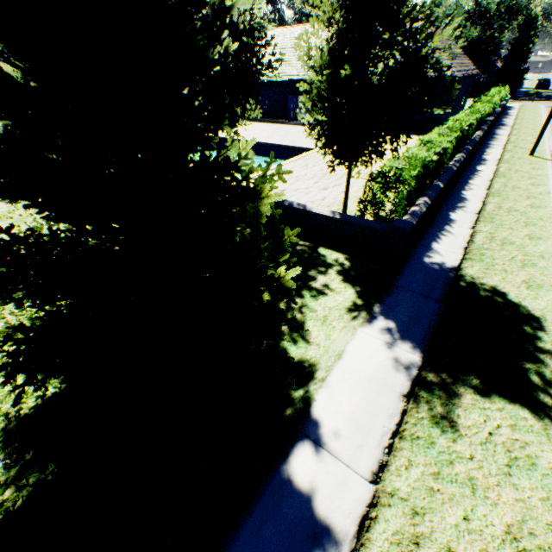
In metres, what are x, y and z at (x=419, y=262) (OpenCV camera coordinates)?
(3.69, -0.34, 7.09)

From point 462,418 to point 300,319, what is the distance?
9.90 ft

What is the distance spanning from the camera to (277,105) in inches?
1126

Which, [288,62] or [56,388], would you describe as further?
[288,62]

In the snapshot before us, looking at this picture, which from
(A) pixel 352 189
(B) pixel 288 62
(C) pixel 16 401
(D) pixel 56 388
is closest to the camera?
(C) pixel 16 401

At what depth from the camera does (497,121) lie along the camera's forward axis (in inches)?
949

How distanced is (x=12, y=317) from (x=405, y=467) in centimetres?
794

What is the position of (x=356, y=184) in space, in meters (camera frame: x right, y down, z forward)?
(3.60, -4.10, 12.30)

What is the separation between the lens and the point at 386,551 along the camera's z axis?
2.87 meters

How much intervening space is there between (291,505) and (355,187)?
1138 cm

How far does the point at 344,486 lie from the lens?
3330mm

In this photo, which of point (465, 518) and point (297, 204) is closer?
point (465, 518)

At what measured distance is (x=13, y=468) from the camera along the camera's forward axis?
3672mm

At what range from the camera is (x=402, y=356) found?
15.8 feet

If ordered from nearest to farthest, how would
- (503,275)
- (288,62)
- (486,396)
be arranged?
(486,396) < (503,275) < (288,62)

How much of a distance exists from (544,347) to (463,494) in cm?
329

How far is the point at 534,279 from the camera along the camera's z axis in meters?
6.38

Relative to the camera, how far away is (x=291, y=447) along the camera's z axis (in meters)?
3.70

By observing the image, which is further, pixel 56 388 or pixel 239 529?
pixel 56 388

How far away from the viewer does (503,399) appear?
412 cm

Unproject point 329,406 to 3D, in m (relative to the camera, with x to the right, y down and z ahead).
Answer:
(0.79, 1.95, 4.12)

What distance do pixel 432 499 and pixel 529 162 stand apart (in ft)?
56.9

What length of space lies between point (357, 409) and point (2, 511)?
462cm
